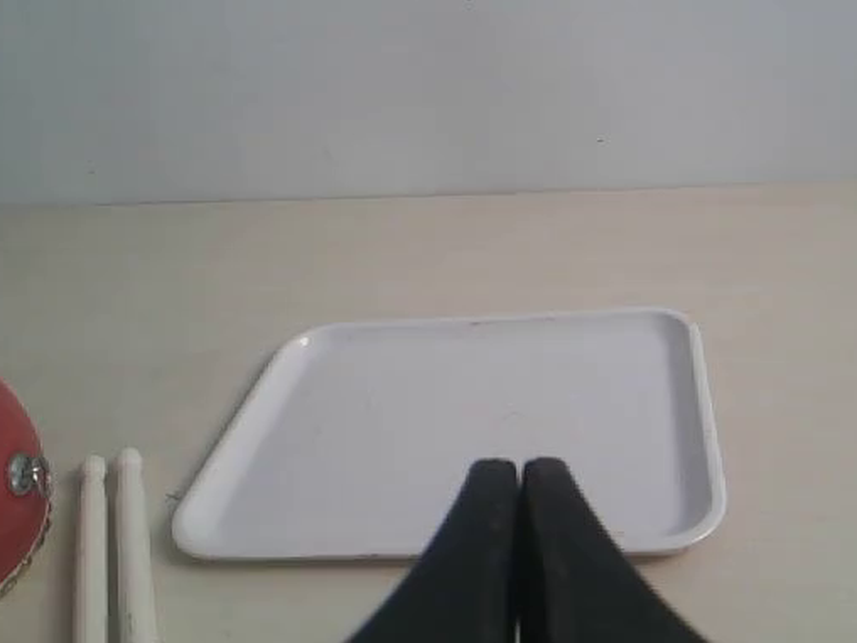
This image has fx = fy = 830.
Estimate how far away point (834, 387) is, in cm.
44.0
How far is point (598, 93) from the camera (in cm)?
66.5
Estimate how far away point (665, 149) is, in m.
0.68
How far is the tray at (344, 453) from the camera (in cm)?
44.1
